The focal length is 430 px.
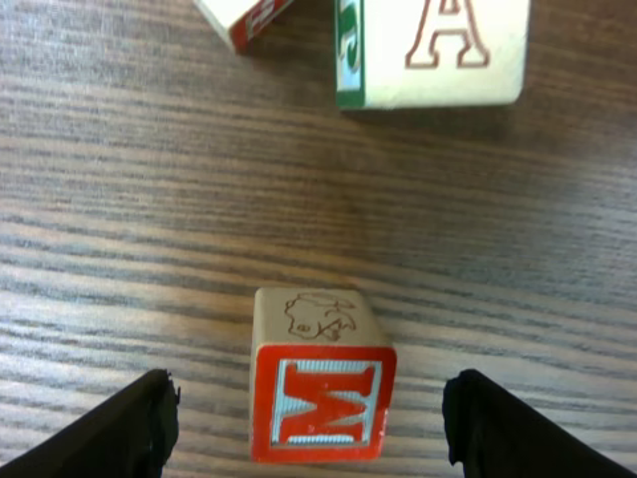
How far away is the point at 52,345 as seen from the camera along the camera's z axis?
11.2 centimetres

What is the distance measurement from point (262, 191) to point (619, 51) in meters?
0.099

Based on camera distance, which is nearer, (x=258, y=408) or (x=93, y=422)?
(x=93, y=422)

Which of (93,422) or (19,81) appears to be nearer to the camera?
(93,422)

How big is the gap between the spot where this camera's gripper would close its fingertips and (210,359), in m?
0.037

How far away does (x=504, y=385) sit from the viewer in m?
0.135

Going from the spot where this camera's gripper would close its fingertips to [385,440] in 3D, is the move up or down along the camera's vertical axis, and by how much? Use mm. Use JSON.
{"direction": "down", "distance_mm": 29}

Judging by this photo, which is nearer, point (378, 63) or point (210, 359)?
point (378, 63)

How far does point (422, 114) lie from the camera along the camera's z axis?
0.354 ft

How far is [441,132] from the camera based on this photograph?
0.110 metres

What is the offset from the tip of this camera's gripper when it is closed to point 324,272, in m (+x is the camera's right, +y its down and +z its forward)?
(0.003, -0.025, 0.021)

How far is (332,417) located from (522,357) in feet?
0.239

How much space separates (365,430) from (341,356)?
20mm

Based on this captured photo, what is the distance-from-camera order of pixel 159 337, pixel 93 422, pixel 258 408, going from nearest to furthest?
1. pixel 93 422
2. pixel 258 408
3. pixel 159 337

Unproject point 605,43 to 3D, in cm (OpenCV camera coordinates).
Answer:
(7.3, -5.0, 10.9)

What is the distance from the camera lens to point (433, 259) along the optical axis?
0.392ft

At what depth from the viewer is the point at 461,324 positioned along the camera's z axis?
126 millimetres

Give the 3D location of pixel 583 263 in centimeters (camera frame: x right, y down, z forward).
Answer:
(7.8, 0.7, 12.6)

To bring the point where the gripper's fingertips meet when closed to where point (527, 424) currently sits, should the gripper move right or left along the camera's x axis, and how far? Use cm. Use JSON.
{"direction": "right", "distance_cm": 3.4}

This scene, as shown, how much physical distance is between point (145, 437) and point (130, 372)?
0.130ft

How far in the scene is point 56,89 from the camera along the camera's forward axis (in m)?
0.095

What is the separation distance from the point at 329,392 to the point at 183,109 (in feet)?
0.234

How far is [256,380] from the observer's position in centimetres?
8.8

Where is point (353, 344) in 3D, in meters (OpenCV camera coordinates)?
(0.007, 0.022, 0.088)

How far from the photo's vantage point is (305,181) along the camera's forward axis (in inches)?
4.27

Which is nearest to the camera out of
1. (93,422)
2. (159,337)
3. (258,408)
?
(93,422)

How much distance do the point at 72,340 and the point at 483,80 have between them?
11.5 centimetres
